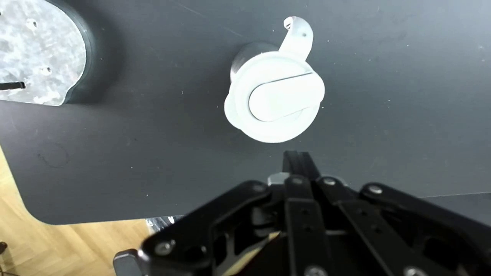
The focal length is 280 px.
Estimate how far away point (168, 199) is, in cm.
58.0
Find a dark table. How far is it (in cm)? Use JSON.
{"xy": [172, 176], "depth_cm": 56.2}
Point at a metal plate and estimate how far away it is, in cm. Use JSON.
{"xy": [42, 53], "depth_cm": 45.3}
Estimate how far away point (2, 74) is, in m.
0.46
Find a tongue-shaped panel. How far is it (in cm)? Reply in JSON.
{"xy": [287, 96], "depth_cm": 25.9}
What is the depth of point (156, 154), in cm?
54.6
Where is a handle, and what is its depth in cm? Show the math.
Location: (301, 40)
Edge pixels: (285, 36), (312, 40)
Span in pixels = √((312 - 285)² + (40 - 36)²) = 27 px
Real span ≈ 2.6 cm
Distance from the camera = focal length · real span / span in pixels = 280 · 2.6 / 27 = 27.0 cm
